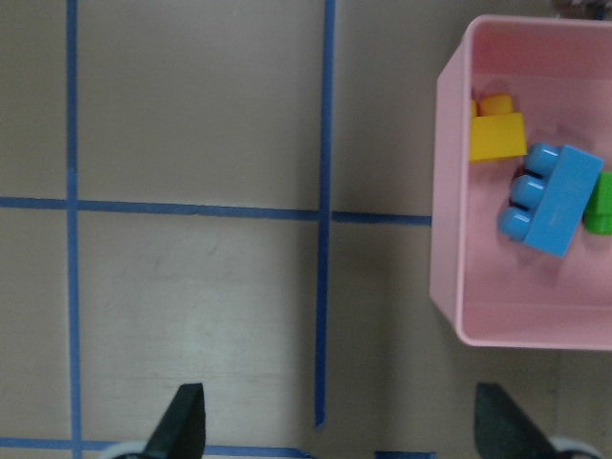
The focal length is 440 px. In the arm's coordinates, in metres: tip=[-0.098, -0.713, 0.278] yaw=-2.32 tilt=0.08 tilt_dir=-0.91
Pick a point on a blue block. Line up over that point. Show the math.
Blue block: pixel (549, 196)
Where the gripper would land: (319, 280)
Error right in the image ≈ 0.209 m
Error up in the image ≈ 0.078 m
Image right, in the arm's axes = (cos(yaw), sin(yaw)) = (cos(-2.32), sin(-2.32)) = (-0.681, -0.732)
Image up, in the arm's axes = (-sin(yaw), cos(yaw)) = (0.732, -0.681)
Move = error right * image right + error up * image up = 0.209 * (-0.681, -0.732) + 0.078 * (0.732, -0.681) = (-0.085, -0.206) m
Goal = tip + move = (-0.098, -0.713) + (-0.085, -0.206) = (-0.183, -0.919) m
Length of the move = sqrt((-0.085)^2 + (-0.206)^2) = 0.223 m
Lined up already (within 0.02 m)? 0.223 >= 0.02, so no
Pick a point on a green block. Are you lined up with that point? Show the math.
Green block: pixel (594, 212)
Where the gripper would land: (319, 280)
Error right in the image ≈ 0.251 m
Error up in the image ≈ 0.063 m
Image right, in the arm's axes = (cos(yaw), sin(yaw)) = (cos(-2.32), sin(-2.32)) = (-0.681, -0.732)
Image up, in the arm's axes = (-sin(yaw), cos(yaw)) = (0.732, -0.681)
Move = error right * image right + error up * image up = 0.251 * (-0.681, -0.732) + 0.063 * (0.732, -0.681) = (-0.125, -0.227) m
Goal = tip + move = (-0.098, -0.713) + (-0.125, -0.227) = (-0.223, -0.940) m
Length of the move = sqrt((-0.125)^2 + (-0.227)^2) = 0.259 m
Lined up (within 0.02 m)? 0.259 >= 0.02, so no
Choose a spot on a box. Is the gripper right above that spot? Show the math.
Box: pixel (504, 294)
Where the gripper would land: (319, 280)
Error right in the image ≈ 0.184 m
Error up in the image ≈ -0.017 m
Image right, in the arm's axes = (cos(yaw), sin(yaw)) = (cos(-2.32), sin(-2.32)) = (-0.681, -0.732)
Image up, in the arm's axes = (-sin(yaw), cos(yaw)) = (0.732, -0.681)
Move = error right * image right + error up * image up = 0.184 * (-0.681, -0.732) + (-0.017) * (0.732, -0.681) = (-0.138, -0.123) m
Goal = tip + move = (-0.098, -0.713) + (-0.138, -0.123) = (-0.236, -0.836) m
Length of the move = sqrt((-0.138)^2 + (-0.123)^2) = 0.185 m
Lined up (within 0.02 m)? 0.185 >= 0.02, so no
